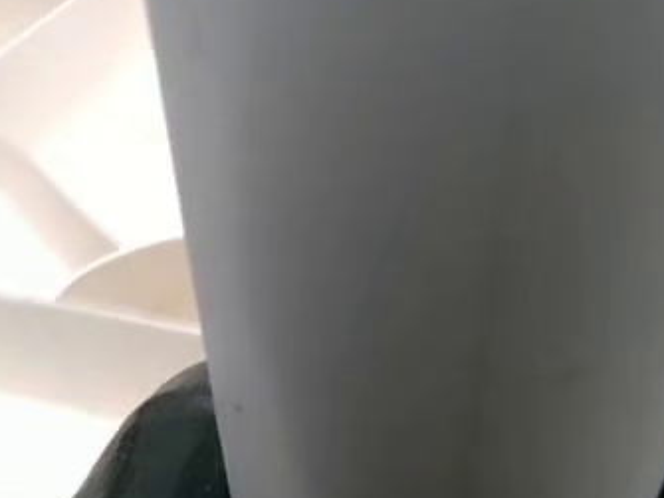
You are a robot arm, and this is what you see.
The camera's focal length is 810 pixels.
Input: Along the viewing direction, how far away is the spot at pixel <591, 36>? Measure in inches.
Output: 2.0
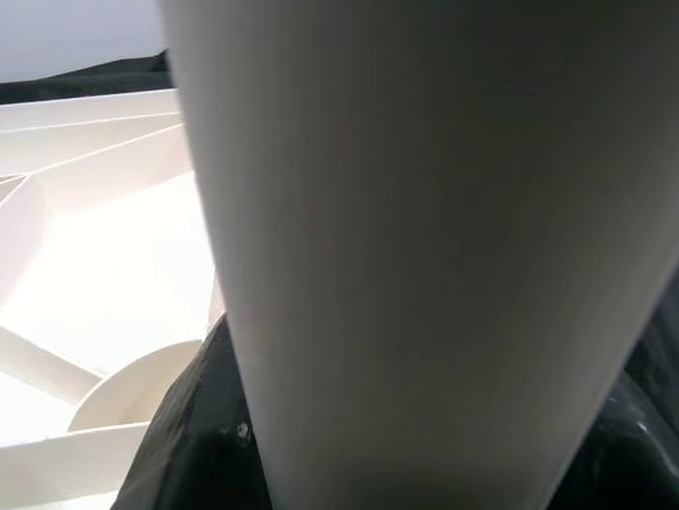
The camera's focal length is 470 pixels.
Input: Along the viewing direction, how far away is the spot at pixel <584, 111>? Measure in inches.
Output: 1.6
